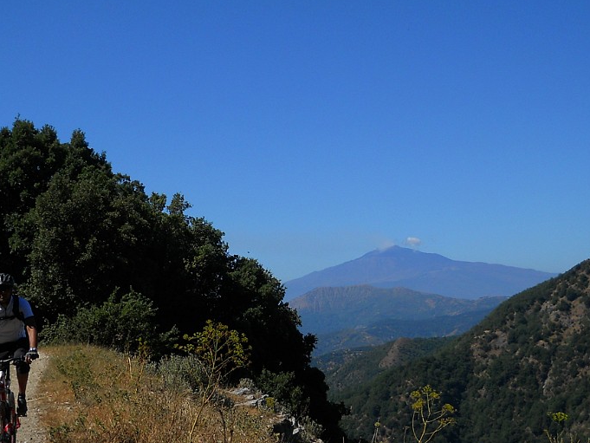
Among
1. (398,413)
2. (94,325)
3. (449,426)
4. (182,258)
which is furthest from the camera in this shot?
(398,413)

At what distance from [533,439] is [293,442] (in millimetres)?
61435

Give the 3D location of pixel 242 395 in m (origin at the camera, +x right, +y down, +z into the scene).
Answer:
(-1.18, 3.87, 14.26)

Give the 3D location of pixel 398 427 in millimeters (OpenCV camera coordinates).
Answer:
(9728, 19344, 60155)

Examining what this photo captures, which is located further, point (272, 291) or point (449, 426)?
point (272, 291)

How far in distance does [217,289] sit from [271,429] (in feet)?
86.8

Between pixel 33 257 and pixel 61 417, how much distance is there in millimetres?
16952

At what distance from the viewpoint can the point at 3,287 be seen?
6.74 m

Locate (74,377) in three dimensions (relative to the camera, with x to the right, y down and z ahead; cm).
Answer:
(-364, 258, 1060)

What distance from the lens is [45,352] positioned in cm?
1790

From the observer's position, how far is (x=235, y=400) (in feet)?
42.5

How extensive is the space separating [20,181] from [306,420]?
18.2m

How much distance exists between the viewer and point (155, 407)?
7.48 metres

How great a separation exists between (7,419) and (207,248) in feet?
92.8

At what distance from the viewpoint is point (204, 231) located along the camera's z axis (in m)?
37.7

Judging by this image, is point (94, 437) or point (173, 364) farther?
point (173, 364)

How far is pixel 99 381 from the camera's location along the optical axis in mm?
9993

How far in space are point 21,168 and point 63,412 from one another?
19570mm

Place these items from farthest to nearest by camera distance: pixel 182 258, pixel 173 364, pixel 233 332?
pixel 182 258, pixel 173 364, pixel 233 332

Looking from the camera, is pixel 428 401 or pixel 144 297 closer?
pixel 428 401

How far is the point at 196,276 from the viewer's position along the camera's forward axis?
34.4 meters

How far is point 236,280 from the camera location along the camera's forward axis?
36.3 meters

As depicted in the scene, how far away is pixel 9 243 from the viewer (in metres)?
25.8
